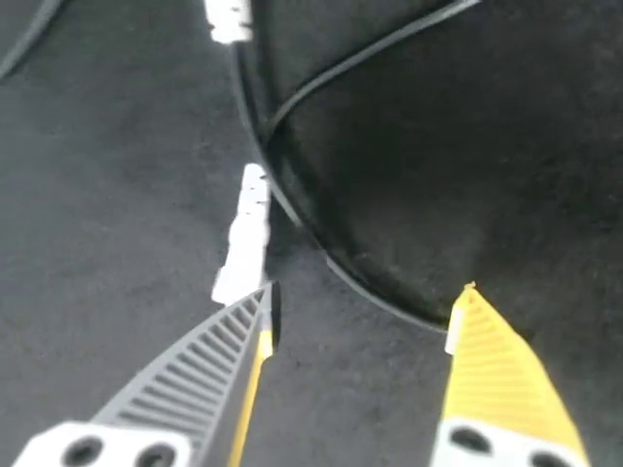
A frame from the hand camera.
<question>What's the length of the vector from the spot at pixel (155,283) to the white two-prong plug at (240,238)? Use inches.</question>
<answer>1.7 in.</answer>
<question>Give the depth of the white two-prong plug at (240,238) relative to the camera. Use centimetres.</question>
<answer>13.0 cm.</answer>
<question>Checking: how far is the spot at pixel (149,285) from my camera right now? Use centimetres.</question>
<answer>15.5 cm.</answer>
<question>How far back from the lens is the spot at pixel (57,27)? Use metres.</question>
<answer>0.132 m.</answer>
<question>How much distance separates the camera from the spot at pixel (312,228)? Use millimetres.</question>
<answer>134 mm.</answer>
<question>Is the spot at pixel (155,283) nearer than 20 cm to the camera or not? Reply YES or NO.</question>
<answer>YES.</answer>
